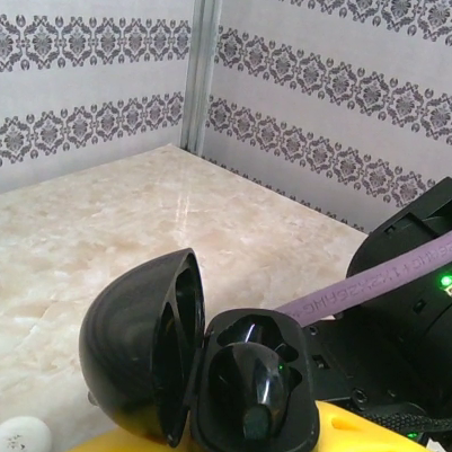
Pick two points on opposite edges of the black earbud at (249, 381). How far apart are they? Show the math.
Actual size ≈ 1.5 cm
Edges: (249, 342), (249, 440)
Size in the image = 440 - 342 = 98 px
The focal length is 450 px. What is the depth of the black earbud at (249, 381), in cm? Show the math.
Depth = focal length * actual size / size in the image = 450 * 1.5 / 98 = 6.9 cm
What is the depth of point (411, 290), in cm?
17.4
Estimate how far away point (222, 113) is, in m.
0.929
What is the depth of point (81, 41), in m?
0.680
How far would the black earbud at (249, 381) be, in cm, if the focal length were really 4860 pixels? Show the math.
Depth = focal length * actual size / size in the image = 4860 * 1.5 / 98 = 74.4 cm
